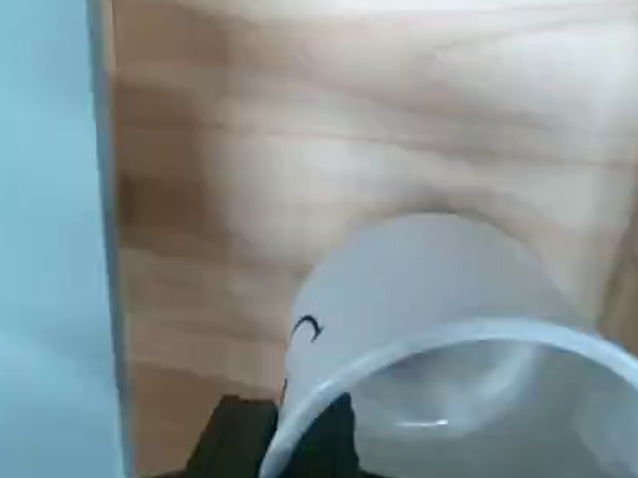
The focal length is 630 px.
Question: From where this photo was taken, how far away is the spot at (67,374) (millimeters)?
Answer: 216

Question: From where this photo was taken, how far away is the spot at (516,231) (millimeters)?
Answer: 315

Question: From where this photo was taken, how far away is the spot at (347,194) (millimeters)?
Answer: 324

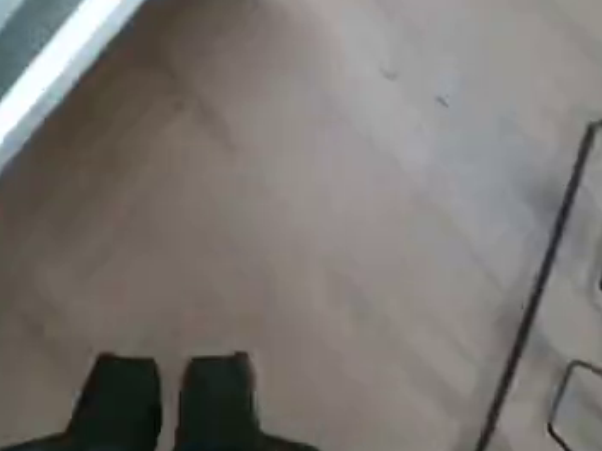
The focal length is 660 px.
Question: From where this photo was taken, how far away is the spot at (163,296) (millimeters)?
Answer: 420

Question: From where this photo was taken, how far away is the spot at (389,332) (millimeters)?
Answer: 416

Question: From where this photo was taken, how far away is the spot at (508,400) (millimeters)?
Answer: 415

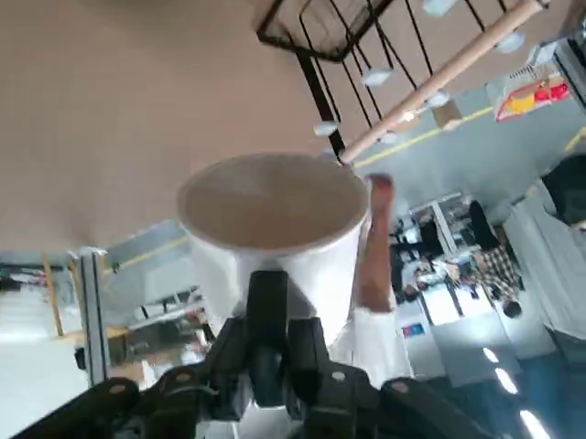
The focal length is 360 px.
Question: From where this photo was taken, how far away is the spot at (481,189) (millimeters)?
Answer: 4438

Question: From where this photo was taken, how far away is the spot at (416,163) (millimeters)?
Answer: 3111

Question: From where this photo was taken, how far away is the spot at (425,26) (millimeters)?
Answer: 481

